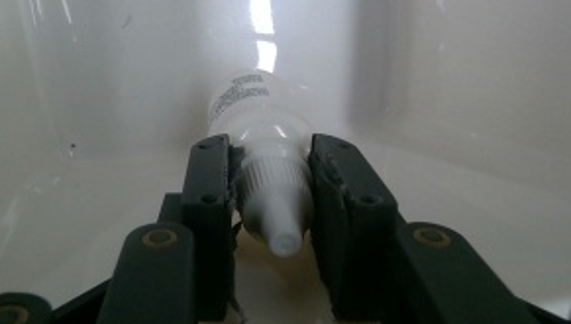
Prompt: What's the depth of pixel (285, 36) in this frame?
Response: about 17.9 cm

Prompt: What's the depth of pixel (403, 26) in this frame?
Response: about 19.0 cm

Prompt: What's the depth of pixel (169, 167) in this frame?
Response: about 17.7 cm

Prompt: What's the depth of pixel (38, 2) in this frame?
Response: about 14.9 cm

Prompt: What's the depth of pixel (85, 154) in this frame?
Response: about 16.9 cm

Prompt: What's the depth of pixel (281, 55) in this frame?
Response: about 18.1 cm

